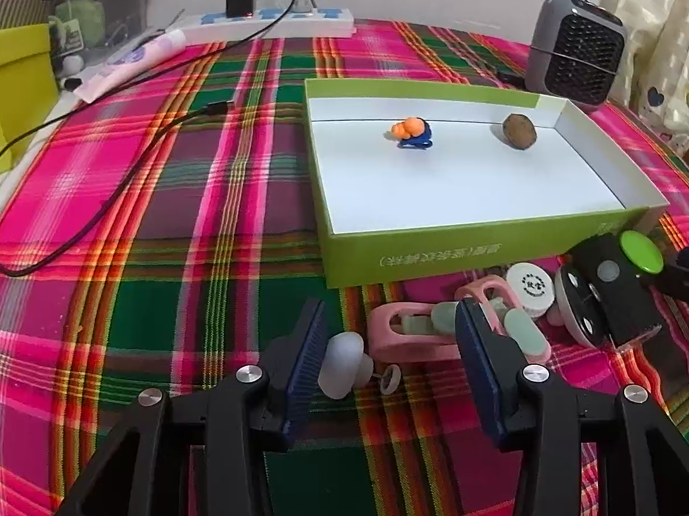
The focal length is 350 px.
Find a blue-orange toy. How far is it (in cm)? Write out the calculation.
Position in the image: (413, 132)
Opposite edges: (391, 132), (431, 132)
Size in the image = 431 - 391 = 40 px
Actual size ~ 2.8 cm
Depth = focal length * actual size / size in the image = 350 * 2.8 / 40 = 24.5 cm
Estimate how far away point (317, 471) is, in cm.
9.8
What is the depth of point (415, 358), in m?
0.12
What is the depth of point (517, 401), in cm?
7.0
